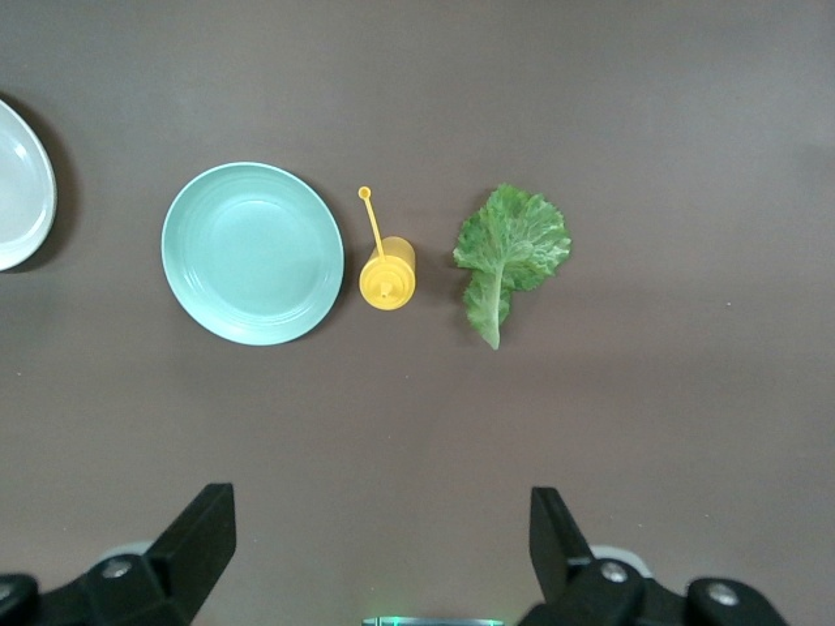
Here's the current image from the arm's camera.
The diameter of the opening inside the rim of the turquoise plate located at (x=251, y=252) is 18.6 cm.
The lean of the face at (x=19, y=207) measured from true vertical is 70°.
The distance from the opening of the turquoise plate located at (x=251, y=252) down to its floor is 2.0 cm.
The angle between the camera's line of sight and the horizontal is 76°.
